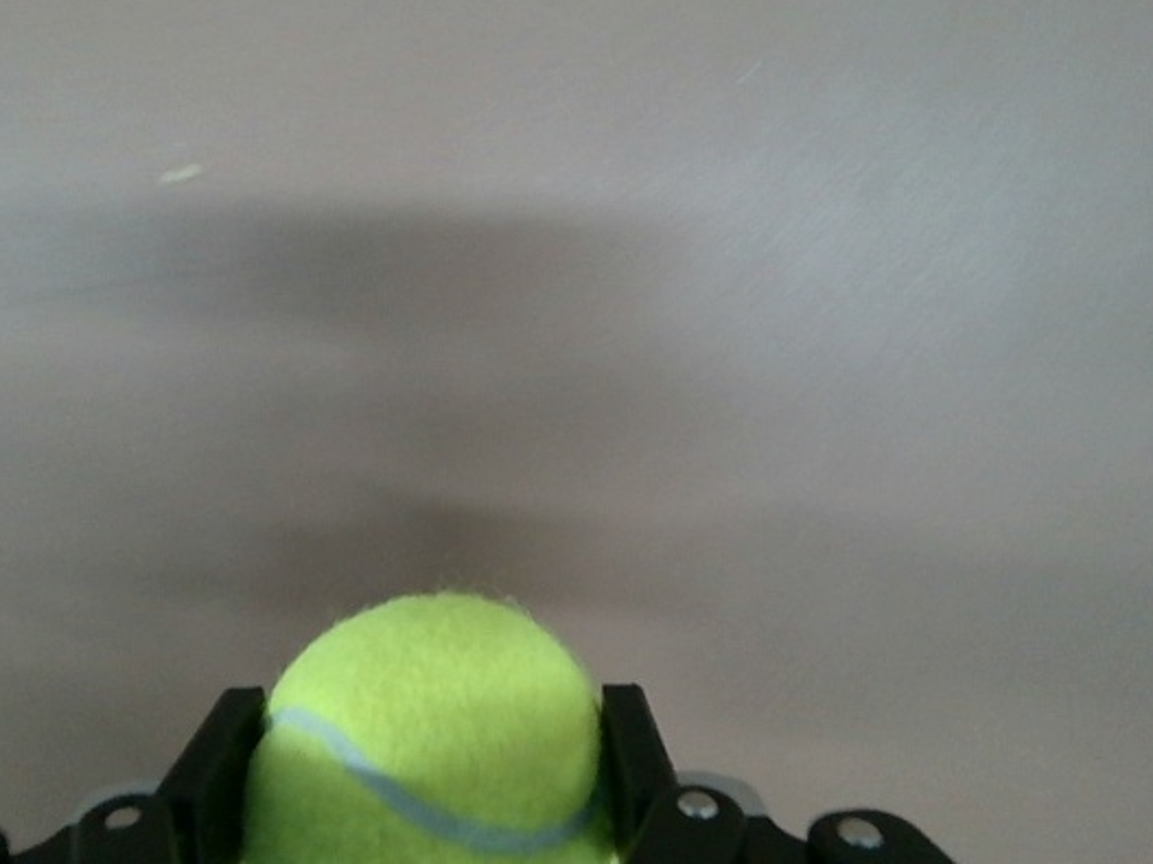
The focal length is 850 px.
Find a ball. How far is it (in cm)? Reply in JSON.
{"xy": [429, 760], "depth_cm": 12.6}
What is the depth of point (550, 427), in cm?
25.6
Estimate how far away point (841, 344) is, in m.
0.241
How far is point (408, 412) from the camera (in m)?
0.261
